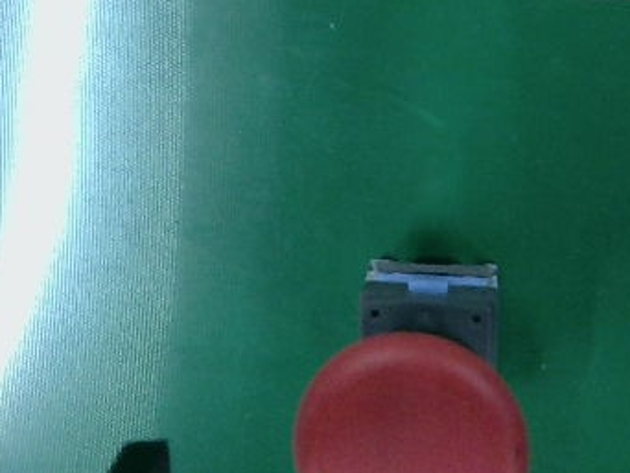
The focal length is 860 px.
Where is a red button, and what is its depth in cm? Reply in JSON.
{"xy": [409, 435], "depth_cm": 16.4}
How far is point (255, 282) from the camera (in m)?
0.21
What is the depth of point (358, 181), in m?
0.21
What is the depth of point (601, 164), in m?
0.20
